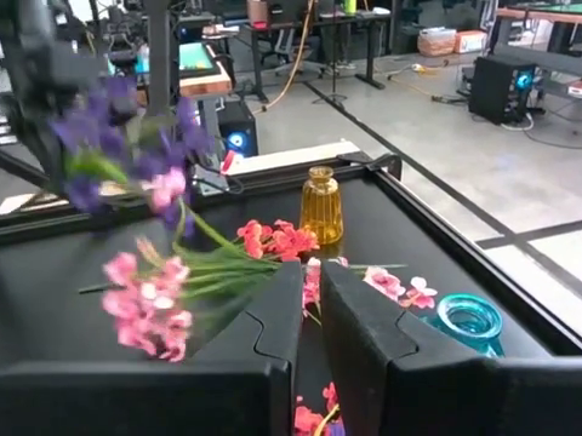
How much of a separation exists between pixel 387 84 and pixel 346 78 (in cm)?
56.7

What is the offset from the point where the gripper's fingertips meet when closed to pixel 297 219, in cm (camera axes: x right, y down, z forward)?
(0.3, -1.5, 55.9)

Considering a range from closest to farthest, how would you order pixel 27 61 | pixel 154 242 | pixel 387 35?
pixel 27 61, pixel 154 242, pixel 387 35

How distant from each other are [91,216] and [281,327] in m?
0.717

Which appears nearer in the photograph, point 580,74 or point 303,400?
point 303,400

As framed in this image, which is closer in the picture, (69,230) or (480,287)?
(480,287)

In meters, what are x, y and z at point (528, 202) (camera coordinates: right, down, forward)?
(1.352, -0.087, 2.265)

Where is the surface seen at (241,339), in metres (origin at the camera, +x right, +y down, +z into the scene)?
(-0.008, 0.020, 0.064)

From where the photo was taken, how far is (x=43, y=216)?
71.4 centimetres

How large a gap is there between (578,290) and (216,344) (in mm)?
2045

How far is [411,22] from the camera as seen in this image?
4.625m

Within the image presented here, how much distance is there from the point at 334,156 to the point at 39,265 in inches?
22.74

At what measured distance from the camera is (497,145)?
295.2 cm

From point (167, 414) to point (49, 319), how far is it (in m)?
0.557

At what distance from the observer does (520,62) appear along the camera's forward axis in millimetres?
3089

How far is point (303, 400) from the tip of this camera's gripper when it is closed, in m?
0.314

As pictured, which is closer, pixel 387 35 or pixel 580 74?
pixel 580 74

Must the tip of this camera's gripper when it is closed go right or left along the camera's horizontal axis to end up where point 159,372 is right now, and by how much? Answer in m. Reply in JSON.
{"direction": "left", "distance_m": 0.020}

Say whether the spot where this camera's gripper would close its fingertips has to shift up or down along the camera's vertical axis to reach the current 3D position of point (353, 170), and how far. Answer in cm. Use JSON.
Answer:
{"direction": "up", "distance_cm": 11.3}

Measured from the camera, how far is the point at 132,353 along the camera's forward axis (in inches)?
17.38

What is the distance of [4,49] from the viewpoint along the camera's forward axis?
36.2 centimetres

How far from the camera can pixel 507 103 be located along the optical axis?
3.175m

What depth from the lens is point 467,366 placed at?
0.128ft

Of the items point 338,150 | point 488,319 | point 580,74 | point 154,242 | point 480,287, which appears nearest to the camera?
point 488,319

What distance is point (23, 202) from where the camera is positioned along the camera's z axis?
2.626 feet

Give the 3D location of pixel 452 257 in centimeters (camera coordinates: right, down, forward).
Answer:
(22.7, 5.5, 55.9)

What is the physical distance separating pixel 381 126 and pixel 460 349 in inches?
139.15
